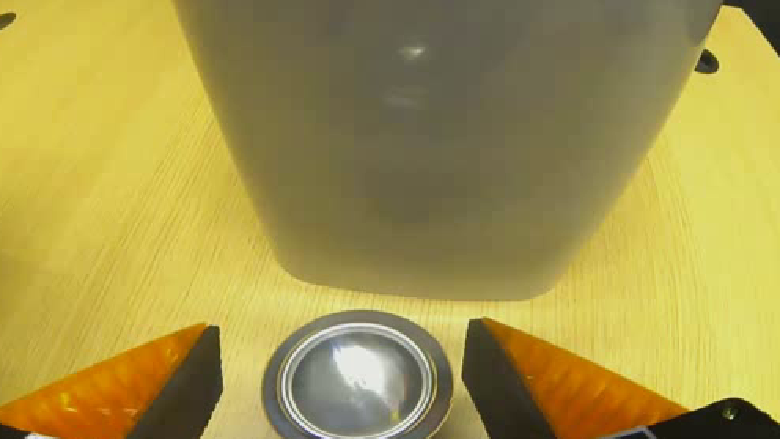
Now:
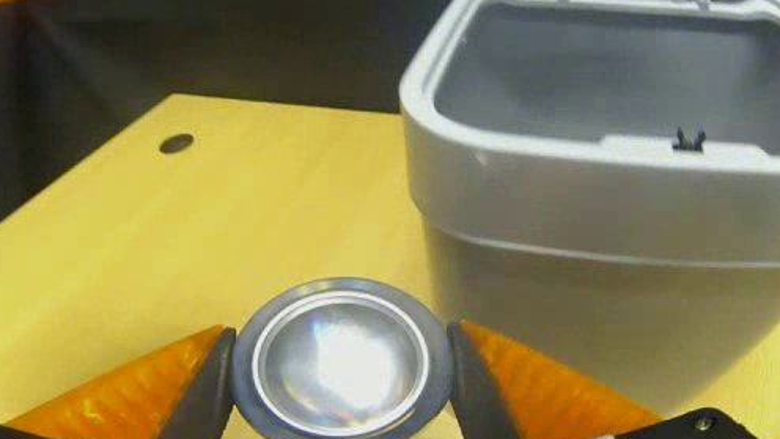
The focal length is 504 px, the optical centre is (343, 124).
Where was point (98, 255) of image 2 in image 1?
out of view
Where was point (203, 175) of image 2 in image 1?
[23, 48]
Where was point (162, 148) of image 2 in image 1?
out of view
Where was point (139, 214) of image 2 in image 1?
out of view
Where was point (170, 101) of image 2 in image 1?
out of view
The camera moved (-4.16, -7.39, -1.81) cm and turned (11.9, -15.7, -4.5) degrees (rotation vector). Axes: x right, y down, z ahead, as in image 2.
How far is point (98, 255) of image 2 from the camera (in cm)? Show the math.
Same point in image 1: out of view, so can't triangulate
Estimated depth ≈ 45.5 cm
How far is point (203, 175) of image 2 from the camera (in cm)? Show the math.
Same point in image 1: (23, 48)
Lens distortion: too large to triangulate
Estimated depth ≈ 56.4 cm
